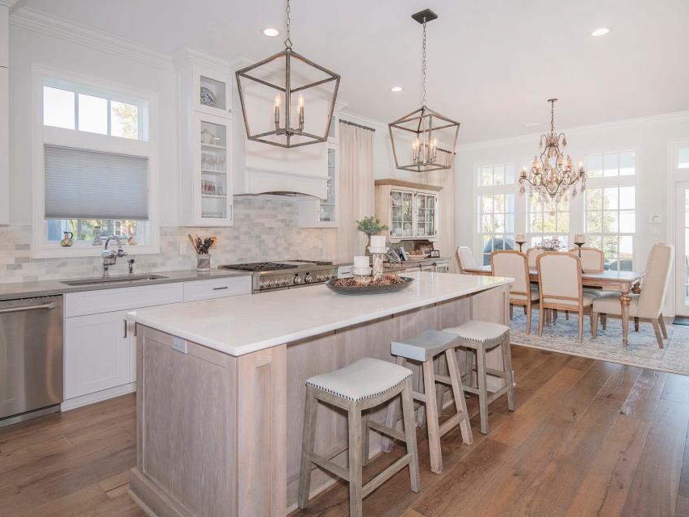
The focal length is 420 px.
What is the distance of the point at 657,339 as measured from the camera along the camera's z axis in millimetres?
4478

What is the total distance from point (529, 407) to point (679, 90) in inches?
170

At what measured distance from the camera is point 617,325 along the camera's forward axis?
5604 millimetres

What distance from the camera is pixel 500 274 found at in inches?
206

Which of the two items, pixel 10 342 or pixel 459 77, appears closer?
pixel 10 342

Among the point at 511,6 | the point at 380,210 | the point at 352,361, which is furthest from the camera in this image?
the point at 380,210

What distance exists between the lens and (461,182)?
790 centimetres

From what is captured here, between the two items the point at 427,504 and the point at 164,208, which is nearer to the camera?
the point at 427,504

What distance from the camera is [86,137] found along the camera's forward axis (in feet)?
11.2

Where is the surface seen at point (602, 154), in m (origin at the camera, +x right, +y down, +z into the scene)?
(3.93, -1.58, 6.50)

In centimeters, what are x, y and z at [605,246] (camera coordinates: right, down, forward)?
(398, -18, 650)

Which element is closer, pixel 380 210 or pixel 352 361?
pixel 352 361

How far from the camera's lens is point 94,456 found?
7.73ft

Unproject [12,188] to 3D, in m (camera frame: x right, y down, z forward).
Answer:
(-2.43, -0.51, 3.06)

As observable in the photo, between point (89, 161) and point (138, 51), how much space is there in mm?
1072

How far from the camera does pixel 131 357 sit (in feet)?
10.7

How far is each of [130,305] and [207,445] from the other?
1.98m

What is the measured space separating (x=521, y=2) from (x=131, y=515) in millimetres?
3846

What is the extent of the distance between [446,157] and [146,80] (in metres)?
5.23

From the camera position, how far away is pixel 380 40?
357 cm

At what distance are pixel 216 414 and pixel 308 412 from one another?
0.46m

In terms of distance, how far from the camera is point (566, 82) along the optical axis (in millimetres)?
4575

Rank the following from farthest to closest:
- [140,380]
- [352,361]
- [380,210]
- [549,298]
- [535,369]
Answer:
[380,210], [549,298], [535,369], [352,361], [140,380]
